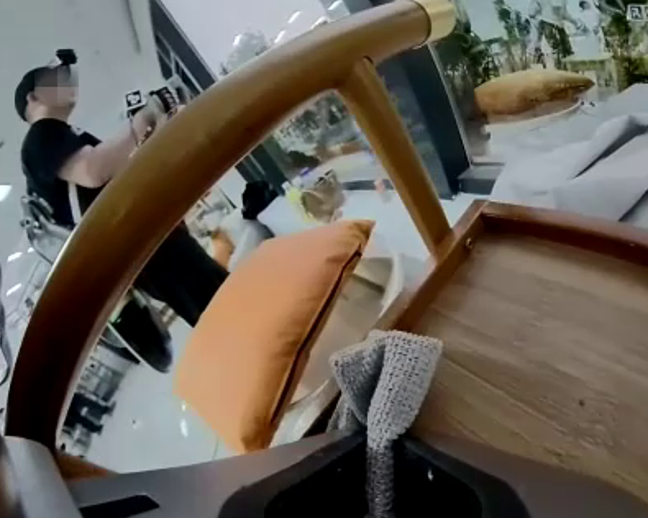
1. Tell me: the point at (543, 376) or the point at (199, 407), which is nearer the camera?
the point at (543, 376)
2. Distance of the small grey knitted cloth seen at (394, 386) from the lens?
8.3 cm
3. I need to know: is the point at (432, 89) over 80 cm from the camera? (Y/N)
N
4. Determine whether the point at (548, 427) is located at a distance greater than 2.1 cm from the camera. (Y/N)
Y
